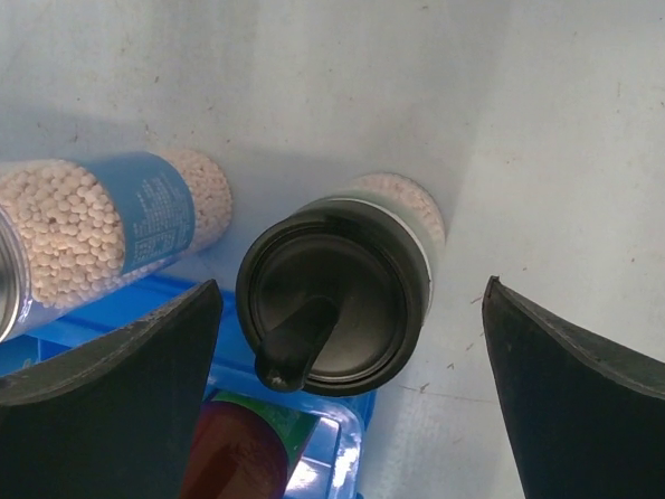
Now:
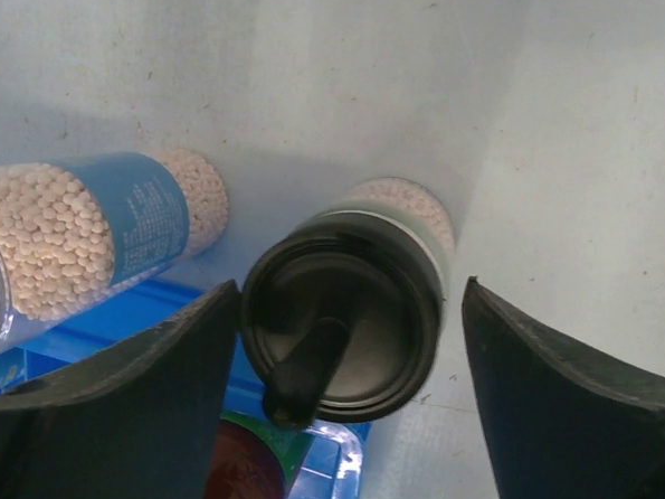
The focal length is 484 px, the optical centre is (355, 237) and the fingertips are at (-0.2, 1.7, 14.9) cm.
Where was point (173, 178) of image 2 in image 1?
[180, 175]
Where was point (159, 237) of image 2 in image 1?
[166, 230]
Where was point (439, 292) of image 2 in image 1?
[425, 273]
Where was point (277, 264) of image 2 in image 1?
[272, 246]
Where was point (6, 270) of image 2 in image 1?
[26, 258]
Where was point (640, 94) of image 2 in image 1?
[623, 88]
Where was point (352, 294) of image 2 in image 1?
[341, 273]
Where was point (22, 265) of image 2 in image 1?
[39, 256]
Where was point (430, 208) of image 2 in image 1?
[421, 201]
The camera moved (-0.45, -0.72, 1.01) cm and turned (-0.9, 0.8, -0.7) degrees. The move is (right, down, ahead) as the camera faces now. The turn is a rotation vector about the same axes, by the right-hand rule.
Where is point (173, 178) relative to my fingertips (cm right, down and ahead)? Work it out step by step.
In image 1: (180, 175)
Lens distortion: small
Without the rotation = (180, 175) rotated by (0.9, -0.8, 0.7) degrees = (173, 165)
Shift in y = 165 - 178 = -13 px
Pixels from centre = 165 - 237 = -72 px
Depth = (focal length × move down - pixels from centre × move ahead) / shift = (484 × (-0.72) - (-72) × 1.01) / (-13) = (-348.48 - (-72.72)) / (-13) = -275.76 / (-13) = 21.2 cm
Right of the camera = (x - centre x) × depth / focal length = (173 - 355) × 21.2 / 484 = -8.0 cm
Down from the camera = (y - centre y) × depth / focal length = (178 - 237) × 21.2 / 484 = -2.6 cm
From the fingertips = (right, down, depth) - fingertips = (-8.0, -2.6, 21.2) - (-0.2, 1.7, 14.9) = (-7.8, -4.3, 6.3) cm
Between the fingers? no
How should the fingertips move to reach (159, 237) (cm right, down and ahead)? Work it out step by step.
In image 1: (166, 230)
Lens distortion: small
Without the rotation = (166, 230) rotated by (0.9, -0.8, 0.7) degrees = (158, 220)
Shift in y = 220 - 237 = -17 px
Pixels from centre = 220 - 237 = -17 px
Depth = (focal length × move down - pixels from centre × move ahead) / shift = (484 × (-0.72) - (-17) × 1.01) / (-17) = (-348.48 - (-17.17)) / (-17) = -331.31 / (-17) = 19.5 cm
Right of the camera = (x - centre x) × depth / focal length = (159 - 355) × 19.5 / 484 = -7.9 cm
Down from the camera = (y - centre y) × depth / focal length = (237 - 237) × 19.5 / 484 = 0.0 cm
From the fingertips = (right, down, depth) - fingertips = (-7.9, 0.0, 19.5) - (-0.2, 1.7, 14.9) = (-7.7, -1.7, 4.6) cm
Between the fingers? no
